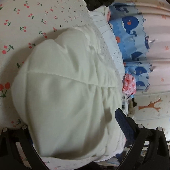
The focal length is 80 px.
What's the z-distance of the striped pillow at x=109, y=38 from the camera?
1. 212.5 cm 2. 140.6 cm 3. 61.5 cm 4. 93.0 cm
3. 61.5 cm

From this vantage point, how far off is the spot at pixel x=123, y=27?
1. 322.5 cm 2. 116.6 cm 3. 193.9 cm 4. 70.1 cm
4. 70.1 cm

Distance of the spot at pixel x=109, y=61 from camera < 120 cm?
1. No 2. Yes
2. Yes

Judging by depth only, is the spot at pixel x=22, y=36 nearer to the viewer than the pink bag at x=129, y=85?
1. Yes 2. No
1. Yes

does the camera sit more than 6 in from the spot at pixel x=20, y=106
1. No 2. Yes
1. No

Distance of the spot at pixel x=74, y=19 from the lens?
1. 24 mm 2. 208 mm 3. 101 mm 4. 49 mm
2. 208 mm

